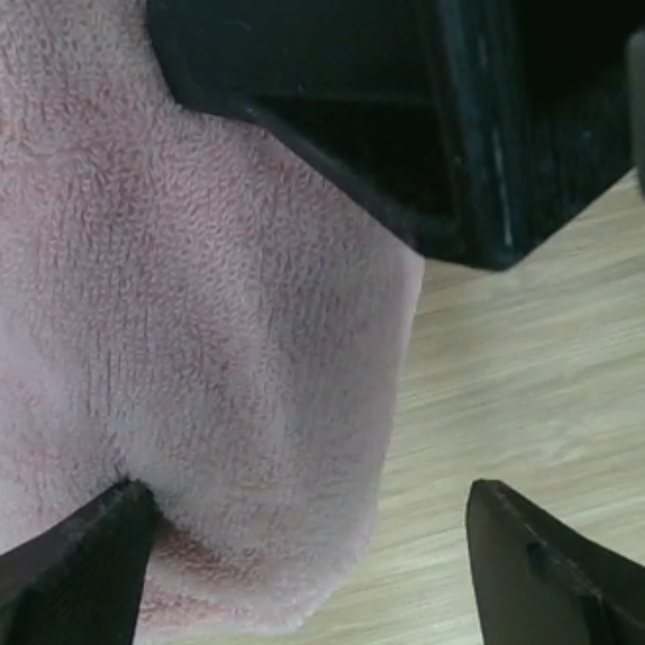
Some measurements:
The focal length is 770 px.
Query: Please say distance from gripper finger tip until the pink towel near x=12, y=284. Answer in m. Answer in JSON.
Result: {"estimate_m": 0.067}
